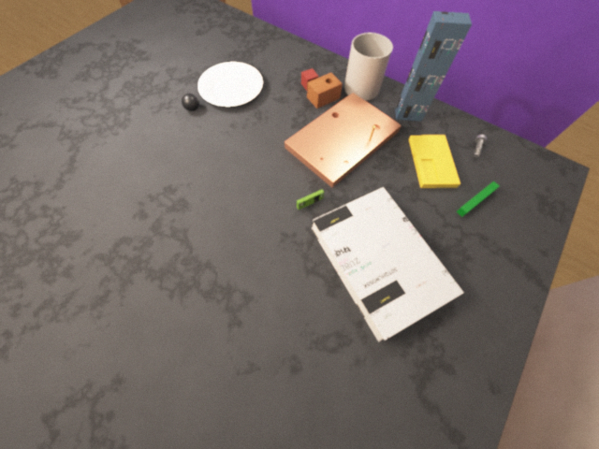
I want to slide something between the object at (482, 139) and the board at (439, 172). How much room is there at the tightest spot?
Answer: roughly 4.6 centimetres
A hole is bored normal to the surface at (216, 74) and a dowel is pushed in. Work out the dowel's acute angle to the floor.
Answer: roughly 67°
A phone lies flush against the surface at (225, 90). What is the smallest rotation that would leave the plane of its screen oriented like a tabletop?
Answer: roughly 0°
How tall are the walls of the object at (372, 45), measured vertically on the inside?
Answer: roughly 9.4 centimetres
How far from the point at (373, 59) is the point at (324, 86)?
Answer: roughly 10.7 centimetres
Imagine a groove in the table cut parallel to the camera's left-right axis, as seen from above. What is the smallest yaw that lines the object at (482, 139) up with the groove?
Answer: roughly 63°
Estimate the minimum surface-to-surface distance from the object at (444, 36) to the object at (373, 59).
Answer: roughly 5.4 centimetres
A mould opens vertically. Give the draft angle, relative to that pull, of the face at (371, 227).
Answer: roughly 90°
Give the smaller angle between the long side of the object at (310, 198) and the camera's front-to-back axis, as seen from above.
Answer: roughly 60°
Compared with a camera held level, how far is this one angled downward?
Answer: roughly 64°
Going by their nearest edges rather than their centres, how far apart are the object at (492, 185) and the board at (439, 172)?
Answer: roughly 3.3 centimetres
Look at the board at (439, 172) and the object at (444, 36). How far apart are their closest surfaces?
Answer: roughly 4.9 centimetres
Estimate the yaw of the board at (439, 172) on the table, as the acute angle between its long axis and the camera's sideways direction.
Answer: roughly 89°
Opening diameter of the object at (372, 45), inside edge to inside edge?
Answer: roughly 7.6 centimetres
